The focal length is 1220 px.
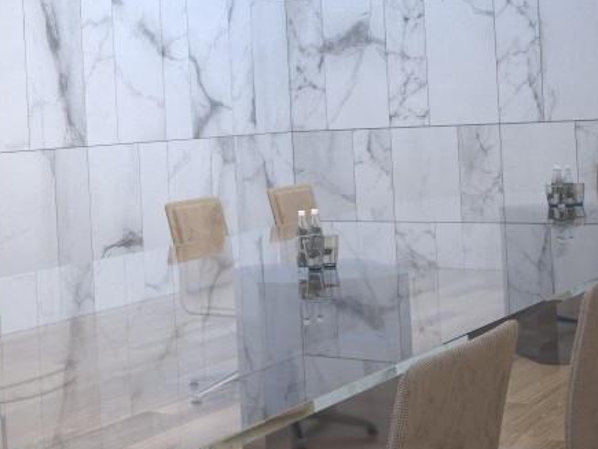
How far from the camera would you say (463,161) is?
10.7 m

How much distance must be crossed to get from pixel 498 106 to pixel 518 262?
601 centimetres

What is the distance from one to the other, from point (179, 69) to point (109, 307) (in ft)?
20.5

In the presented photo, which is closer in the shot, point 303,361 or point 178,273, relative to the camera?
point 303,361

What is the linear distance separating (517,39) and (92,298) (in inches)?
274

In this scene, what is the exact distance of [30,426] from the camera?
237cm

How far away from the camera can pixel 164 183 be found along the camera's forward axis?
9725 mm

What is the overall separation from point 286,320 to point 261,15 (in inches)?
307

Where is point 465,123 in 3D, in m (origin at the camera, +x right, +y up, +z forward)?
(1.41, 0.87, 10.62)

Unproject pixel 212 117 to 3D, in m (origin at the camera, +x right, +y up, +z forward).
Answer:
(-0.73, 0.90, 10.32)

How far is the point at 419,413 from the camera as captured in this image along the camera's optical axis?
2124 mm

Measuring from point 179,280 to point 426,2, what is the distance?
6765mm

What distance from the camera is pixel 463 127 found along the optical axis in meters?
10.6

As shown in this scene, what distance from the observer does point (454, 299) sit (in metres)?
3.80

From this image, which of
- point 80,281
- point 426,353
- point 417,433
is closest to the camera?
point 417,433

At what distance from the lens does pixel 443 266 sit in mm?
4577

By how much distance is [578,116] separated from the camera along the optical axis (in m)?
10.1

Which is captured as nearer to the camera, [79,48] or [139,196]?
[79,48]

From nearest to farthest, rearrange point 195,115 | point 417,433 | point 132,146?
point 417,433, point 132,146, point 195,115

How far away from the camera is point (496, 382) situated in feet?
7.89

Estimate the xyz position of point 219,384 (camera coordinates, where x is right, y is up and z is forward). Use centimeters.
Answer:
(-18, -35, 270)

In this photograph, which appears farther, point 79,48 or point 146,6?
point 146,6

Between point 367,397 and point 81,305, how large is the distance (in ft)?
3.77
